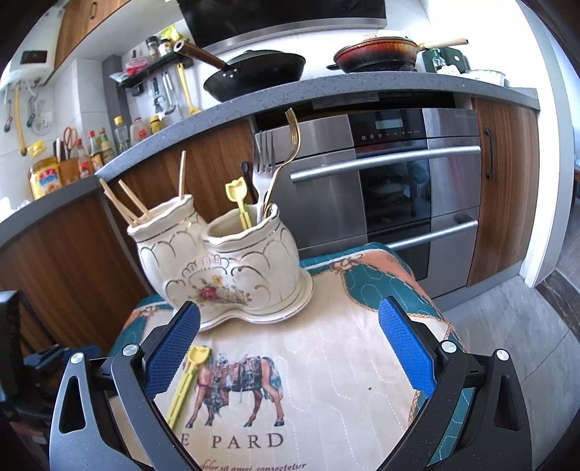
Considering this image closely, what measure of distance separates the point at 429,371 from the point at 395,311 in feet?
0.125

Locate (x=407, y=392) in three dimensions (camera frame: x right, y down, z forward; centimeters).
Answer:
(9.0, 11.8, 12.4)

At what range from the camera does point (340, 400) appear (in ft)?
0.457

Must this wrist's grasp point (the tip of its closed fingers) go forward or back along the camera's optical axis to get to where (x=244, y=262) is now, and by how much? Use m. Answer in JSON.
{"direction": "forward", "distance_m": 0.061}

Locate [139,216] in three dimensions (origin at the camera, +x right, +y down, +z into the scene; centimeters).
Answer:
(-40.6, -6.3, 49.8)

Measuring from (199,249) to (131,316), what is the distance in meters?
0.247

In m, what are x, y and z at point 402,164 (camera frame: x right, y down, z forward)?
(0.259, -0.172, 0.446)

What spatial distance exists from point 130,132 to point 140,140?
0.084 meters

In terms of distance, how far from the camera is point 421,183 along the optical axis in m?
0.466

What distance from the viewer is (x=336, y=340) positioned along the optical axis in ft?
0.642

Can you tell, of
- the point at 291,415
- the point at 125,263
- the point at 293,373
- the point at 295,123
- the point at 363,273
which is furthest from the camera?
the point at 125,263

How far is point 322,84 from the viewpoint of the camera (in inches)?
13.88

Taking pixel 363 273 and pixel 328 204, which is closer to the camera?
pixel 363 273

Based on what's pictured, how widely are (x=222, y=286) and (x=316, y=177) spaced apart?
0.985 ft

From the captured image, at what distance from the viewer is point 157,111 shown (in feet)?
2.626

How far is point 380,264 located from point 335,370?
16.0 centimetres

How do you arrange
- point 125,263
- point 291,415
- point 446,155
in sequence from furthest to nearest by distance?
1. point 125,263
2. point 446,155
3. point 291,415

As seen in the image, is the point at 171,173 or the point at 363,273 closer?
the point at 363,273

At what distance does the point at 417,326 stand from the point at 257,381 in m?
0.159

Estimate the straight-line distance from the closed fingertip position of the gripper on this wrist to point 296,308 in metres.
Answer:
0.099

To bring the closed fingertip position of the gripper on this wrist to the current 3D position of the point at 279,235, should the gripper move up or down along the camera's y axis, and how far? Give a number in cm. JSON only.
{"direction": "up", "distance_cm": 4.0}

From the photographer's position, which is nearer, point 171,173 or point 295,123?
point 295,123

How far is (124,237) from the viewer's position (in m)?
0.526

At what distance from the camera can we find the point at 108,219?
0.488 meters

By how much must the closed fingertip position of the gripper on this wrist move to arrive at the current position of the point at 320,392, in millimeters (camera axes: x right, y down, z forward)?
(24, 89, 22)

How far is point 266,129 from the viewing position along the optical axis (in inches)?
16.81

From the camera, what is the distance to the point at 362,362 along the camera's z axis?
16.5 centimetres
